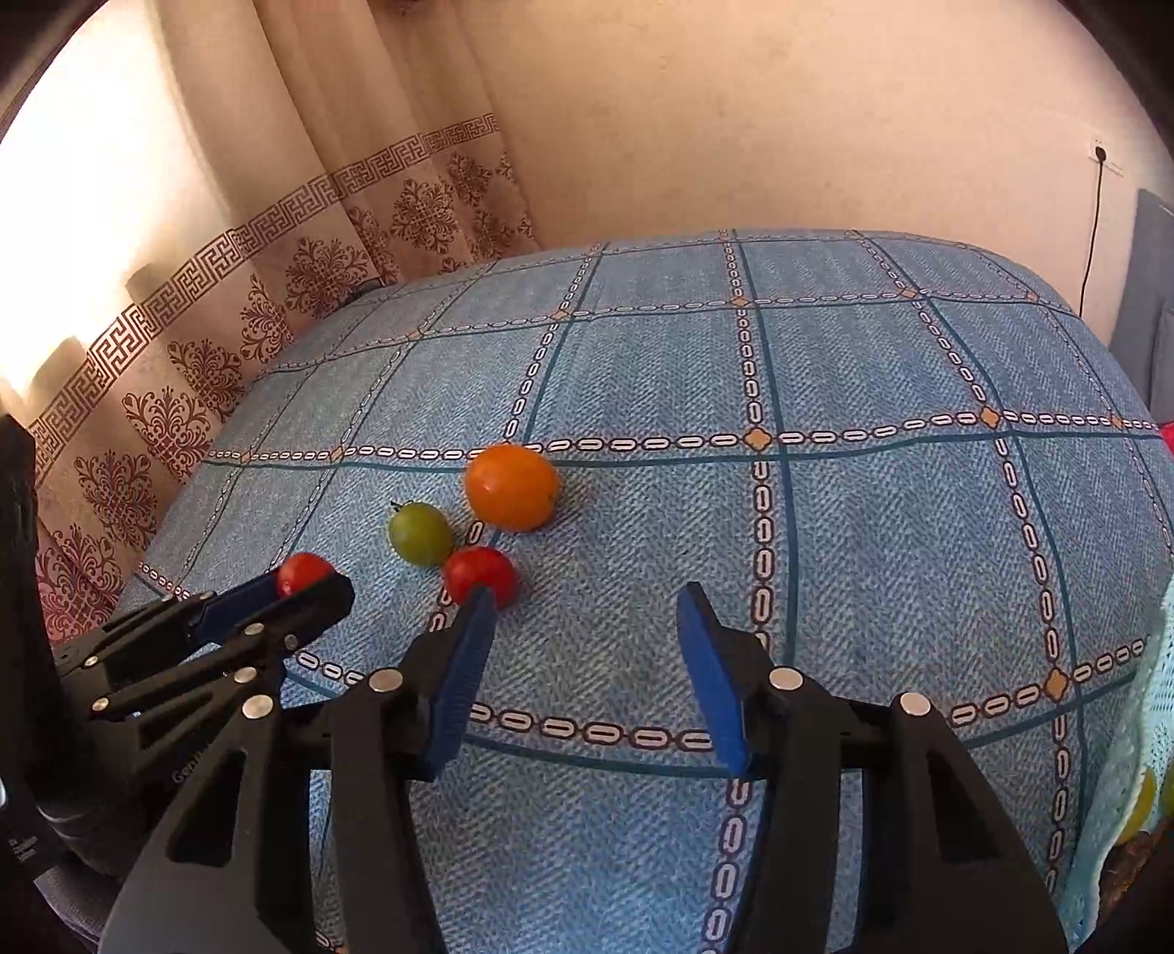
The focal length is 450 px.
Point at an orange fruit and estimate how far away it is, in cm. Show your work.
Position in the image: (511, 485)
Opposite edges: (465, 472), (555, 502)
Size in the image = sqrt((555 - 465)^2 + (502 - 472)^2) = 95 px
True size: about 4.0 cm
Distance from the camera = focal length * true size / size in the image = 450 * 4.0 / 95 = 18.9 cm
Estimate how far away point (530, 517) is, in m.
0.183
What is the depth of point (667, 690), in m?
0.138
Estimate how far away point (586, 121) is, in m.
0.747
